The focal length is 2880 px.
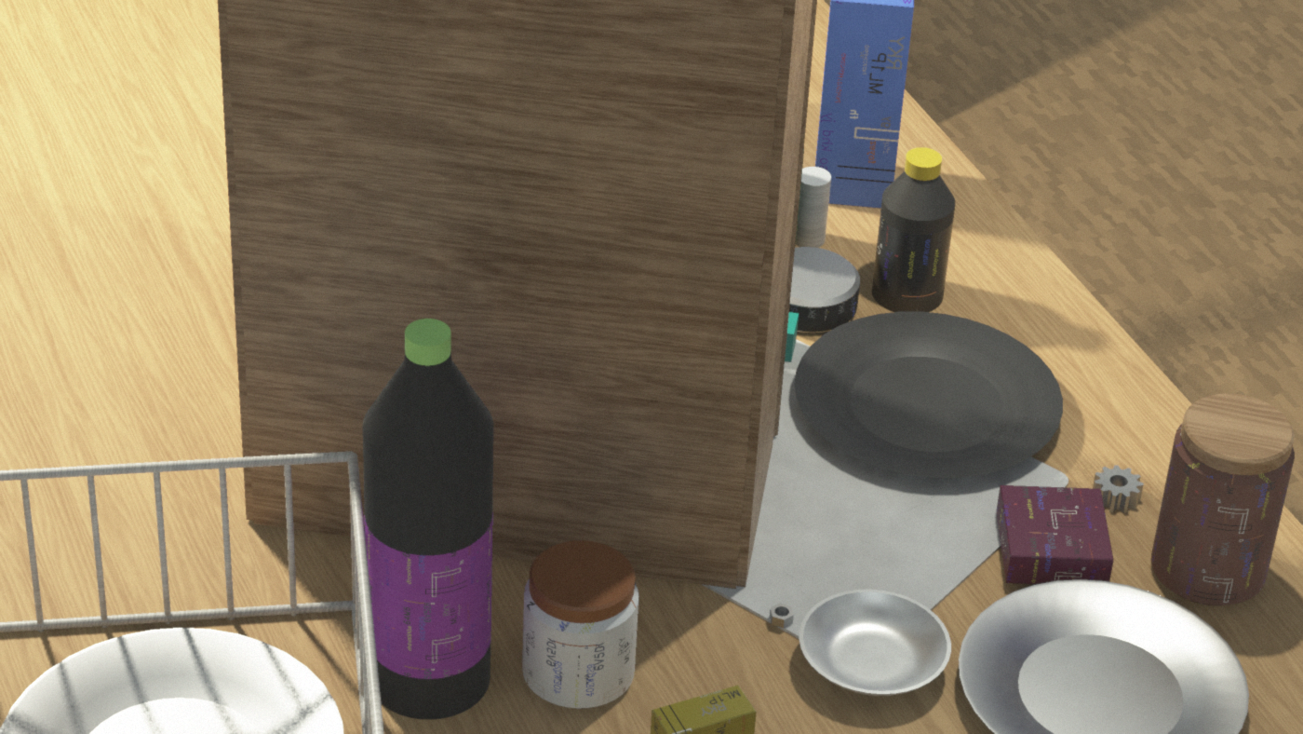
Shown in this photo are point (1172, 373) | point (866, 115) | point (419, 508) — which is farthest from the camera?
point (1172, 373)

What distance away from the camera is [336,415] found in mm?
2123

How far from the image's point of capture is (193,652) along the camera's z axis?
206.4cm

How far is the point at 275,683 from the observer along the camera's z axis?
204.5 centimetres

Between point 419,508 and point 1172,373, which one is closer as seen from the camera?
point 419,508

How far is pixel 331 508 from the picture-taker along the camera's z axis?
2.18 metres

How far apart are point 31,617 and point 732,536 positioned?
1.701 feet

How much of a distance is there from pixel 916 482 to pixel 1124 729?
0.981 feet

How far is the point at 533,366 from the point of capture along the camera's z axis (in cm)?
206.7

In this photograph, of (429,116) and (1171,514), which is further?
(1171,514)

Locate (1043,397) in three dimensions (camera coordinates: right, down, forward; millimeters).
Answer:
(319, 25, 2345)

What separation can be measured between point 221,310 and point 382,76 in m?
0.53

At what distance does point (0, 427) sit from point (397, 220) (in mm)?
462

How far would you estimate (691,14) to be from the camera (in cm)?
187.2

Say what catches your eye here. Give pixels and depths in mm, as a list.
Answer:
- plate (1099,664): 2115 mm
- gear (1119,488): 2256 mm

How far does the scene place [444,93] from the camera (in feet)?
6.36

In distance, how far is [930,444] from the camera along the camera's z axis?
230.5 cm

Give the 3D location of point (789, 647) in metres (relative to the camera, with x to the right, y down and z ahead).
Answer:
(0.102, 0.206, 2.121)
